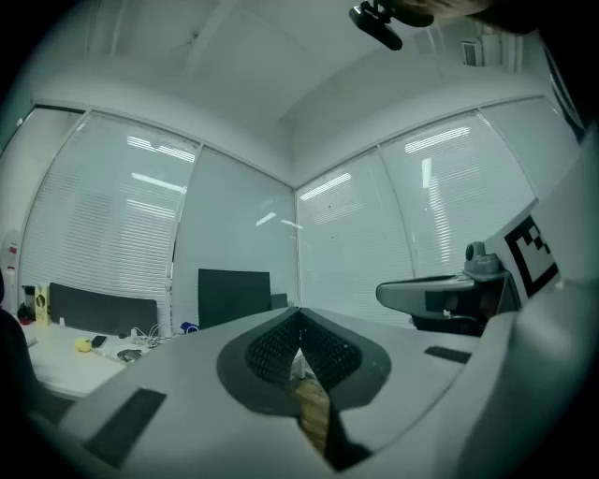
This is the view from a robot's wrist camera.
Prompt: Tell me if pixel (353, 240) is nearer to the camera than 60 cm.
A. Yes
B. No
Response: B

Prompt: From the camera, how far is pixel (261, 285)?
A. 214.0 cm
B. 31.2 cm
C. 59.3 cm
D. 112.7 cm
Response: D

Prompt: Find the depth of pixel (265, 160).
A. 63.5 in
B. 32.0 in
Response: A

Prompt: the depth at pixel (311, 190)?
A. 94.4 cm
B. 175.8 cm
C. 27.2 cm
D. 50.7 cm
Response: B

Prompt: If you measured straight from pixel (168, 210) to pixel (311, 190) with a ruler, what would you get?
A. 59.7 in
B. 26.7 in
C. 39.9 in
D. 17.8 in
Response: A

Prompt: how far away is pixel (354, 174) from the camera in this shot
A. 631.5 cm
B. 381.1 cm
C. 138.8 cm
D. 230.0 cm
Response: C

